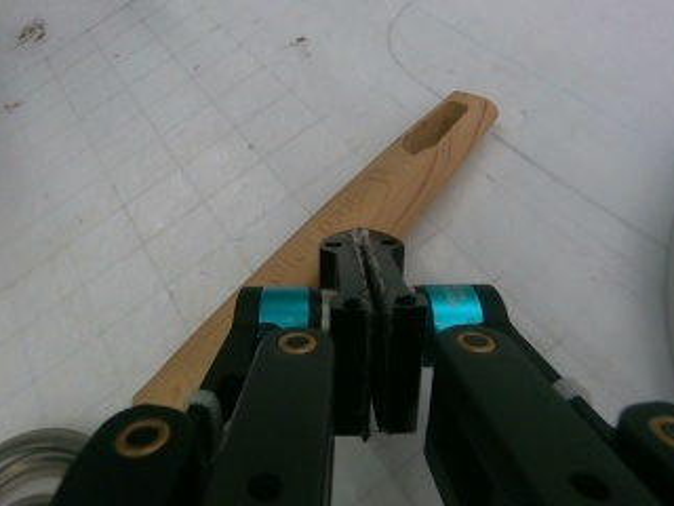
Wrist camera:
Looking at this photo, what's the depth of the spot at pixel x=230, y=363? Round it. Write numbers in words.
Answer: Seven centimetres
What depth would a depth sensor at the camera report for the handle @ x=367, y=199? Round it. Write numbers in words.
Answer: Ten centimetres
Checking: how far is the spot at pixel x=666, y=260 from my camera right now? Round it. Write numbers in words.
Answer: Eleven centimetres
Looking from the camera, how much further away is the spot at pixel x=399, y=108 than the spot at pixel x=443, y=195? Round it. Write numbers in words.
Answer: Two centimetres
